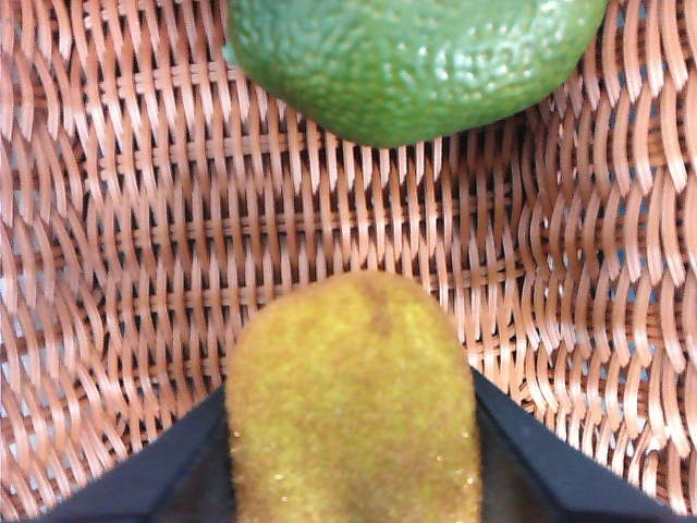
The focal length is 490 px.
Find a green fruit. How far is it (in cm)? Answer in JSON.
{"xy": [413, 53], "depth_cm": 10.0}
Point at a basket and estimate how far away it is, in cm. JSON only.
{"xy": [327, 218], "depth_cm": 15.1}
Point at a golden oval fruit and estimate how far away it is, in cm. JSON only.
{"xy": [349, 403], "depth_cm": 8.6}
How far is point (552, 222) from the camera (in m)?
0.137
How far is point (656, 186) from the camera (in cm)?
10.8
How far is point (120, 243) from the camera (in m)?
0.152
